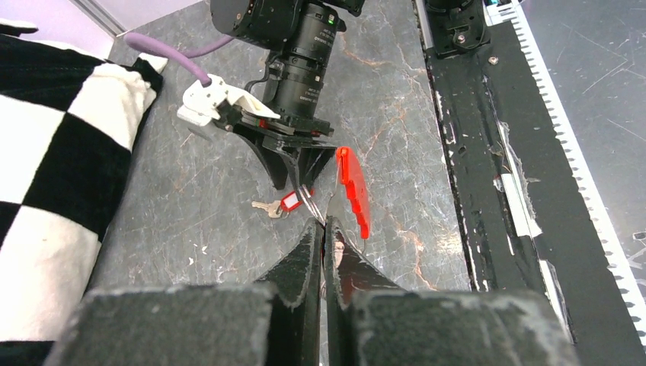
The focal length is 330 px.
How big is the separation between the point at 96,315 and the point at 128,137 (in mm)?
621

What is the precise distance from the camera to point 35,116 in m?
0.448

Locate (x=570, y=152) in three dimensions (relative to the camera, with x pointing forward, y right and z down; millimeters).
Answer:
(340, 253, -33)

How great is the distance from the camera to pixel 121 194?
548 millimetres

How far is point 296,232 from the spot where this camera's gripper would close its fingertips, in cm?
27.0

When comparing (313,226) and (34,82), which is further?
(34,82)

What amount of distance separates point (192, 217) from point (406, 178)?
0.312m

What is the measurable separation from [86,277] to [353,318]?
0.573 metres

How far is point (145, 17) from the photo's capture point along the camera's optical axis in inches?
31.81

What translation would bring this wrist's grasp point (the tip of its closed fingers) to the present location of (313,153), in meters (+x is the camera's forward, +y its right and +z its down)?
(0.223, -0.015, -0.053)

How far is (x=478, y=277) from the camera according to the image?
0.324 m

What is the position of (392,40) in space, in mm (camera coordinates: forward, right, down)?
(491, 96, -214)

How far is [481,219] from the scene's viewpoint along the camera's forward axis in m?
0.345

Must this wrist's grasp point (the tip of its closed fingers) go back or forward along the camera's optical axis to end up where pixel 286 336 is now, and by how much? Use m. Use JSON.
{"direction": "back", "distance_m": 0.104}

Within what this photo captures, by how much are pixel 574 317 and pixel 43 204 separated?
60.0 centimetres

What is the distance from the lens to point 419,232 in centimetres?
36.2

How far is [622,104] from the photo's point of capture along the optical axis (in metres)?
0.342

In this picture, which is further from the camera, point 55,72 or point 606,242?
point 55,72

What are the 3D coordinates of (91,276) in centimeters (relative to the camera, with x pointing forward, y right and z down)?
(50.1, -36.5, 14.2)

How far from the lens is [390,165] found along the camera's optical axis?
0.408 meters

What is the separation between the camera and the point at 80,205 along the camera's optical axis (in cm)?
46.1

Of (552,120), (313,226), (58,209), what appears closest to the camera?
(313,226)

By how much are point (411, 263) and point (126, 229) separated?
0.445m

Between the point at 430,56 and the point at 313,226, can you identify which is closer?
the point at 313,226

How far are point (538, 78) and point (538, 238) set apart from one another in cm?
19.5

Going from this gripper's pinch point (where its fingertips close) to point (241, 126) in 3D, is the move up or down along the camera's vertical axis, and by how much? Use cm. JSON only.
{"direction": "up", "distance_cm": 7.6}

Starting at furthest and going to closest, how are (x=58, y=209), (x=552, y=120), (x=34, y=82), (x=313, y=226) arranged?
(x=34, y=82) → (x=58, y=209) → (x=552, y=120) → (x=313, y=226)
